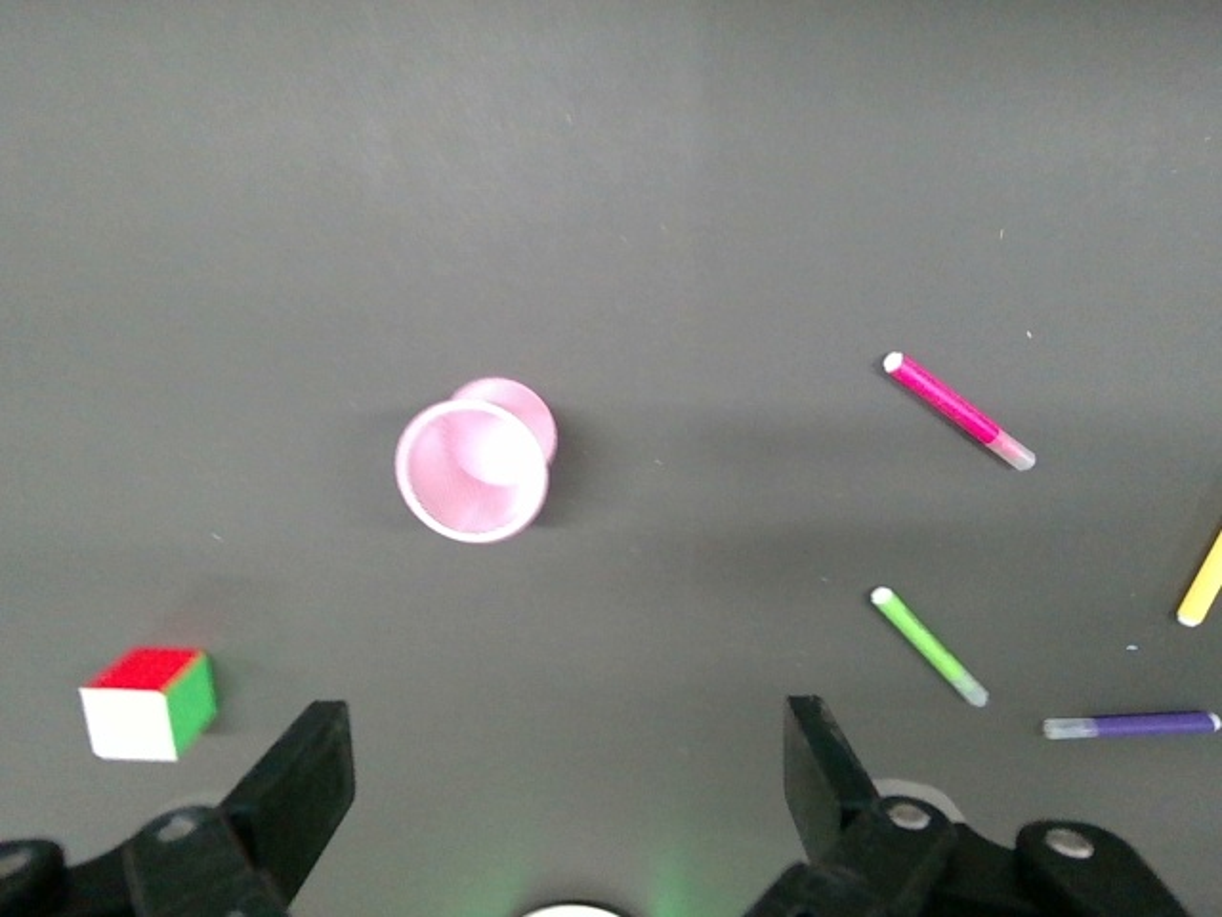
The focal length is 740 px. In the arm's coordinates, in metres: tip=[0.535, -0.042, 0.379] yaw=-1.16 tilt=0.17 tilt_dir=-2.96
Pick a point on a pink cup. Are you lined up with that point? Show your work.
Pink cup: at (472, 457)
Going straight down, the gripper lands at: (623, 417)
Gap right in the image ≈ -0.110 m
Gap up in the image ≈ -0.027 m
Image right, in the arm's axes = (cos(yaw), sin(yaw)) = (cos(-1.16), sin(-1.16)) = (0.399, -0.917)
Image up, in the arm's axes = (-sin(yaw), cos(yaw)) = (0.917, 0.399)
Move = gap right × image right + gap up × image up = -0.110 × (0.399, -0.917) + (-0.027) × (0.917, 0.399) = (-0.069, 0.090) m
Target = tip + move = (0.535, -0.042) + (-0.069, 0.090) = (0.466, 0.048) m
Distance to move = √((-0.069)² + 0.090²) = 0.113 m
Lined up (within 0.02 m)? 0.113 ≥ 0.02, so no
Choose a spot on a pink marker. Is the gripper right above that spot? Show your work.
Pink marker: at (902, 367)
Going straight down, the gripper lands at: (623, 417)
Gap right in the image ≈ 0.195 m
Gap up in the image ≈ 0.034 m
Image right, in the arm's axes = (cos(yaw), sin(yaw)) = (cos(-1.16), sin(-1.16)) = (0.399, -0.917)
Image up, in the arm's axes = (-sin(yaw), cos(yaw)) = (0.917, 0.399)
Move = gap right × image right + gap up × image up = 0.195 × (0.399, -0.917) + 0.034 × (0.917, 0.399) = (0.109, -0.165) m
Target = tip + move = (0.535, -0.042) + (0.109, -0.165) = (0.644, -0.207) m
Distance to move = √(0.109² + (-0.165)²) = 0.198 m
Lined up (within 0.02 m)? 0.198 ≥ 0.02, so no
